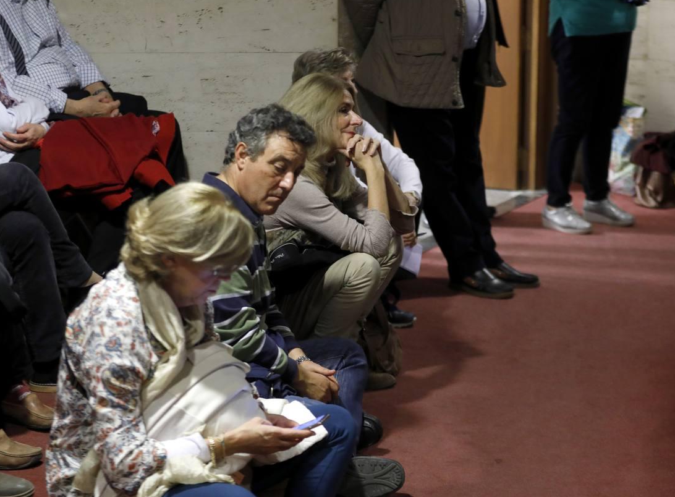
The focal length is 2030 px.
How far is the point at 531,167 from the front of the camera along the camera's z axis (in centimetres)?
1170

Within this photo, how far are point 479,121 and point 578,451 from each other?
3047mm

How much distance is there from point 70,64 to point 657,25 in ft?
17.1

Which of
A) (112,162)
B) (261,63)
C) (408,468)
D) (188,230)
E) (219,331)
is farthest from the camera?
(261,63)

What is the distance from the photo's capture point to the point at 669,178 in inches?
428

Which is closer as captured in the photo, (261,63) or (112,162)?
(112,162)

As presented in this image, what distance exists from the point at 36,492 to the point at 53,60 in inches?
107

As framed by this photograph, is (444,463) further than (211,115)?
No

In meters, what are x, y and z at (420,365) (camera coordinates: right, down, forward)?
(0.28, 0.39, 6.81)

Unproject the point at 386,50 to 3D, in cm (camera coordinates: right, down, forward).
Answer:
(18, -74, 761)

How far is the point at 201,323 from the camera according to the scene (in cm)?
371

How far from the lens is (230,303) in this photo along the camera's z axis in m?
4.34

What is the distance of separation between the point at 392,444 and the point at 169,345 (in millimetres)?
2166

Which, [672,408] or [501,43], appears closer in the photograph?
[672,408]

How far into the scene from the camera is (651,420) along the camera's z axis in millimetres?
5942

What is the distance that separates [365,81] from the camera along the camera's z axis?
7.76m

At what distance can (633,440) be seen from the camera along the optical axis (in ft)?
18.6

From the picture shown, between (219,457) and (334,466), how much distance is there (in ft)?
1.51

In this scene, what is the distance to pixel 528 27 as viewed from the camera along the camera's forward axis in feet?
37.0

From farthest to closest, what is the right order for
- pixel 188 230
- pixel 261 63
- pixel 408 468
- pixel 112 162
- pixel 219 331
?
pixel 261 63
pixel 112 162
pixel 408 468
pixel 219 331
pixel 188 230

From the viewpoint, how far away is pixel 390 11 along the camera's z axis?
24.8 feet

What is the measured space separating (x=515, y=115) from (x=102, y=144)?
5301mm

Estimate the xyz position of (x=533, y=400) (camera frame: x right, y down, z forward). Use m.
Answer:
(0.60, 0.47, 6.25)
